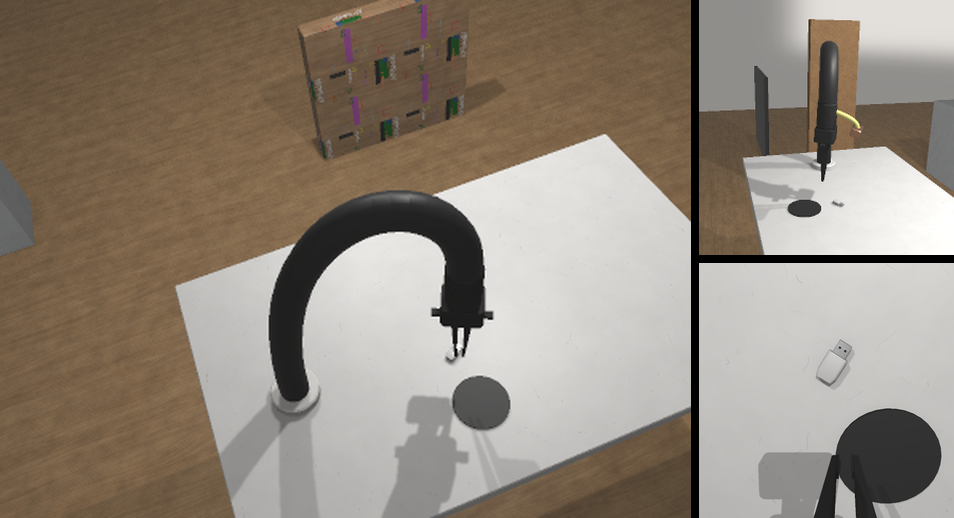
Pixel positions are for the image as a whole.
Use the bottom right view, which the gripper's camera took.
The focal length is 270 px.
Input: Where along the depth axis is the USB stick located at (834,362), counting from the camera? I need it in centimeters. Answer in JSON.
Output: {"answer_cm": 22.2}
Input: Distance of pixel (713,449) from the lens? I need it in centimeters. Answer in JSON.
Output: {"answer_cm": 26.4}
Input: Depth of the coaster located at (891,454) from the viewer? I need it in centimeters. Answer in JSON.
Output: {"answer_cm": 24.9}
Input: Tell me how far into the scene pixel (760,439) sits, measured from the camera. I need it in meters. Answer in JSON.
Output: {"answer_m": 0.258}
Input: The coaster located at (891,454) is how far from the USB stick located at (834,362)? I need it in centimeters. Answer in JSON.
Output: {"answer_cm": 10.3}
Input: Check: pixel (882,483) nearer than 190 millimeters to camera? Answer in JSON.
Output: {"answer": false}
